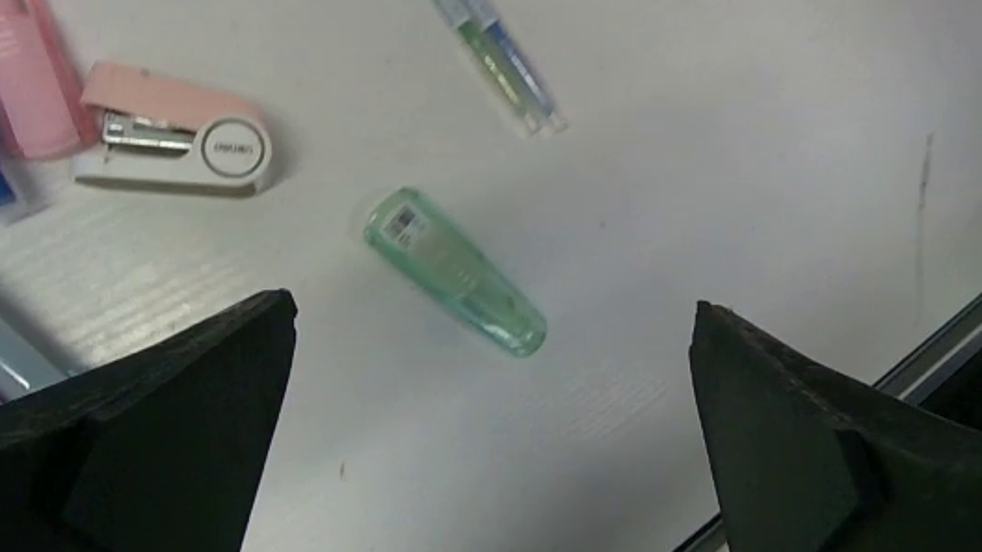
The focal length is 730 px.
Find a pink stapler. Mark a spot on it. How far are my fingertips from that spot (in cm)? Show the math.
Where the fingertips would meet: pixel (487, 315), depth ≈ 14.9 cm
Pink stapler: pixel (175, 134), depth ≈ 25.1 cm
Forward = object depth − fingertip depth = 25.1 − 14.9 = 10.2 cm
Right of the fingertips ≈ -11.2 cm
Down from the fingertips ≈ -5.1 cm
Distance = √(forward² + right² + down²) = √(10.2² + (-11.2)² + (-5.1)²) = 16.0 cm
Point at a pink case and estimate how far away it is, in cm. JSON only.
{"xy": [30, 82], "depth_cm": 24.6}
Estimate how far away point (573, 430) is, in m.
0.303
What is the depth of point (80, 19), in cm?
26.4
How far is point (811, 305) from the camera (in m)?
0.344
